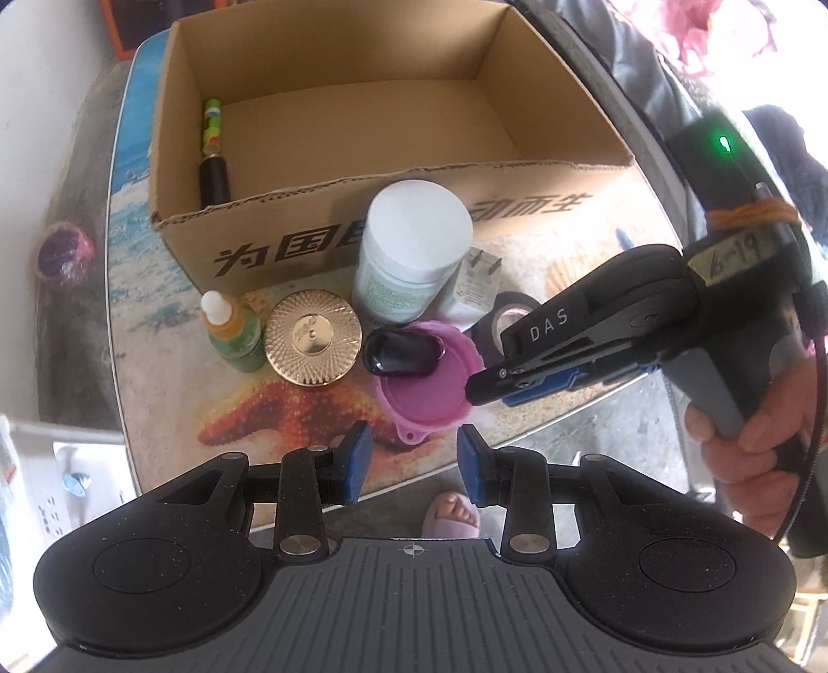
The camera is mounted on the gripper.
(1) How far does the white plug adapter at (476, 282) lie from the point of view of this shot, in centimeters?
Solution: 24 cm
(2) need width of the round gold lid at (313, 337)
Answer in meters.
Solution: 0.06 m
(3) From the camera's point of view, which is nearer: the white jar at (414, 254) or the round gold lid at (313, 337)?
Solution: The white jar
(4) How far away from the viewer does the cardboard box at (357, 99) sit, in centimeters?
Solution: 32 cm
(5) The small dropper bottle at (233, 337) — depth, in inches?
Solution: 7 in
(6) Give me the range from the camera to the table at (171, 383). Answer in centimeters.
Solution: 23 cm
